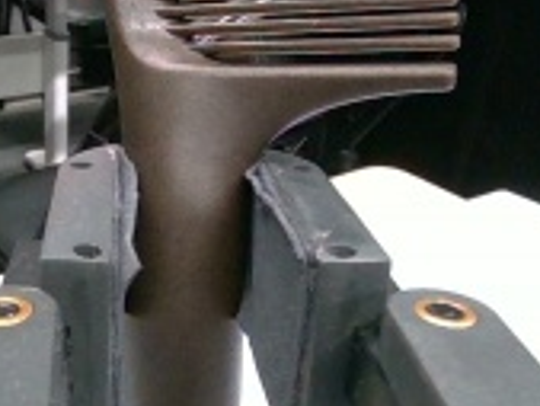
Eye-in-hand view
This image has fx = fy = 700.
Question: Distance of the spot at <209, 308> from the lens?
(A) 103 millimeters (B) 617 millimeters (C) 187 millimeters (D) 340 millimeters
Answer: (A)

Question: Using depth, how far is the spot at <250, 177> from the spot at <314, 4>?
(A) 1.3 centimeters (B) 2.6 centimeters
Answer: (B)

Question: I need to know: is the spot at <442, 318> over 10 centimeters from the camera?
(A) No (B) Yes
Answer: (A)

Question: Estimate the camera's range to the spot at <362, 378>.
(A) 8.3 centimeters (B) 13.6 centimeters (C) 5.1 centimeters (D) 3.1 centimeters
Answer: (A)

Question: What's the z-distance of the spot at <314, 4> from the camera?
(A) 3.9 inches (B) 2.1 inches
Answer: (A)

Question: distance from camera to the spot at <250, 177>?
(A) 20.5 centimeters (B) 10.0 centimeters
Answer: (B)

